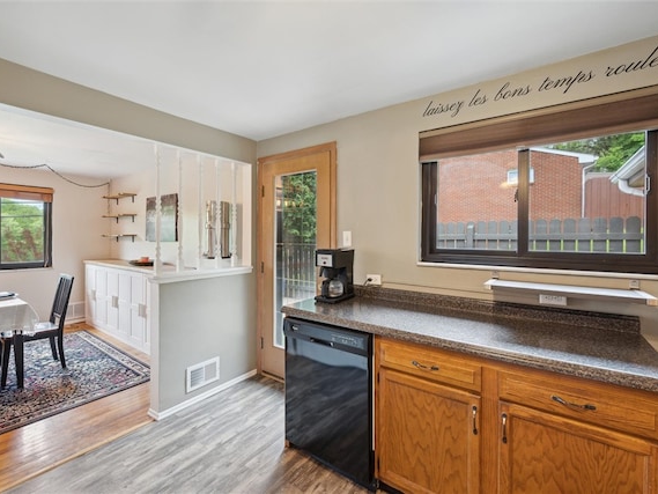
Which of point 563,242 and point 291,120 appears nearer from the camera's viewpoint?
point 563,242

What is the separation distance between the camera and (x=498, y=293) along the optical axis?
1.94 meters

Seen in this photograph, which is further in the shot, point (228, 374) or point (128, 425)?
point (228, 374)

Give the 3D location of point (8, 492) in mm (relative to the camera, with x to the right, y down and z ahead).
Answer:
(-1729, 1322, 1667)

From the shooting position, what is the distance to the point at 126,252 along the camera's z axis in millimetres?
5059

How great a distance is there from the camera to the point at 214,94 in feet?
7.06

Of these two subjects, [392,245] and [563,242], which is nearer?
[563,242]

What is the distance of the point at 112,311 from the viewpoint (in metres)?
4.29

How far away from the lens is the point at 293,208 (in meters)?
2.94

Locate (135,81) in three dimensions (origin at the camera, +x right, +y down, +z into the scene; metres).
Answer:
(-1.22, -1.04, 1.96)

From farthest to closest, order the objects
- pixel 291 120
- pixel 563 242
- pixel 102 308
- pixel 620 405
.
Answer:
pixel 102 308 > pixel 291 120 > pixel 563 242 > pixel 620 405

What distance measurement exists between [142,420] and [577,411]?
270 centimetres

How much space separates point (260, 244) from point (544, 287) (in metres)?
2.33

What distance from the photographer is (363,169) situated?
2.47 meters

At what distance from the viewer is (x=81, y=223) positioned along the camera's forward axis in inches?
199

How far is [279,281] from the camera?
3.06 metres

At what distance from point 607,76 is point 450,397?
1805 mm

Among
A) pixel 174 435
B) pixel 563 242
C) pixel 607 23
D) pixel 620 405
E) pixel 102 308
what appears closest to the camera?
pixel 620 405

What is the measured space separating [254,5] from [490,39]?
115cm

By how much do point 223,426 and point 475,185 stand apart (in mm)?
2459

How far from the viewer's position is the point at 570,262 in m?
1.80

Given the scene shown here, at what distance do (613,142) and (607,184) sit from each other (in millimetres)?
220

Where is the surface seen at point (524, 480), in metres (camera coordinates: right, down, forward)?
(0.82, 0.99, 1.36)
